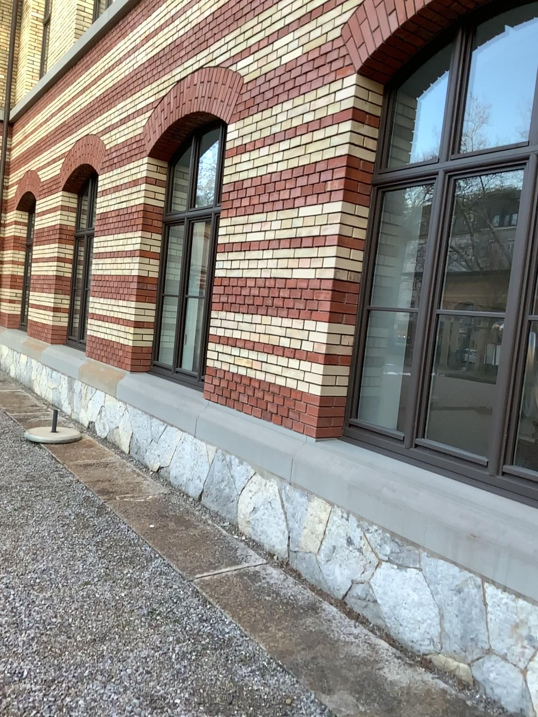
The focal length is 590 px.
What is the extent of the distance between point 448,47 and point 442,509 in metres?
2.71

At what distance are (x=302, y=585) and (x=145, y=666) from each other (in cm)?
125

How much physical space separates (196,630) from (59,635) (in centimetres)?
66

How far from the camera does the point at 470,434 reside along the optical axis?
3.17 m

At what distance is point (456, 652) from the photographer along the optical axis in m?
2.78

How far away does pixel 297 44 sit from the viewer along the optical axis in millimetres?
4227

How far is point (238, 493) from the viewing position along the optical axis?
4438 millimetres

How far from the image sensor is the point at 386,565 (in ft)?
10.5

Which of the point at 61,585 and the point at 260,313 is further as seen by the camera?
the point at 260,313

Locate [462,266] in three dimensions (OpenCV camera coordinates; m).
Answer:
(1.11, -0.48, 3.39)

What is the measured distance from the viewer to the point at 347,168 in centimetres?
384

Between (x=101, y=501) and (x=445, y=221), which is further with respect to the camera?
(x=101, y=501)

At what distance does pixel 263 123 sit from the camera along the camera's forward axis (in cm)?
457

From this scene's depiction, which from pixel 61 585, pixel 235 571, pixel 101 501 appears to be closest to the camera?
pixel 61 585

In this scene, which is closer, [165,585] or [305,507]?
[165,585]

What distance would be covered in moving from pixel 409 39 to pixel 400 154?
0.79m

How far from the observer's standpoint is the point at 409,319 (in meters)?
4.14

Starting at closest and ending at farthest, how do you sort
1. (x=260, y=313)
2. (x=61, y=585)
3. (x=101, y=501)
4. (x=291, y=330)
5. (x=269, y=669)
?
(x=269, y=669) → (x=61, y=585) → (x=291, y=330) → (x=260, y=313) → (x=101, y=501)

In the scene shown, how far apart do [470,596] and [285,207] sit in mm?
2762

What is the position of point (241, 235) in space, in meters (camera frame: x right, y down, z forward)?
(-0.22, -0.92, 4.76)

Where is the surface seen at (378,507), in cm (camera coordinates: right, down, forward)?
(60, 86, 325)

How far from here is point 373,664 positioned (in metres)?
2.82

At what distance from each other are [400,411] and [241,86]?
9.82ft
